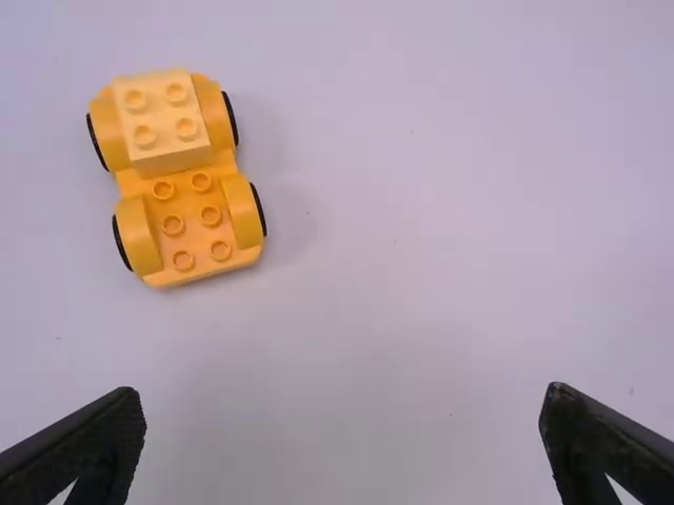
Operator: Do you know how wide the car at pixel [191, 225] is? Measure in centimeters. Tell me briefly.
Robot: The span of the car at pixel [191, 225] from edge to edge is 5.1 cm.
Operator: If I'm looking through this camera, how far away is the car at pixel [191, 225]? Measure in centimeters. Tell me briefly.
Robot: From where the picture was taken, the car at pixel [191, 225] is about 17.7 cm away.
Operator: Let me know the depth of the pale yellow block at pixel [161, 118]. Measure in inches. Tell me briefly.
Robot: The pale yellow block at pixel [161, 118] lies at roughly 6.5 in from the camera.
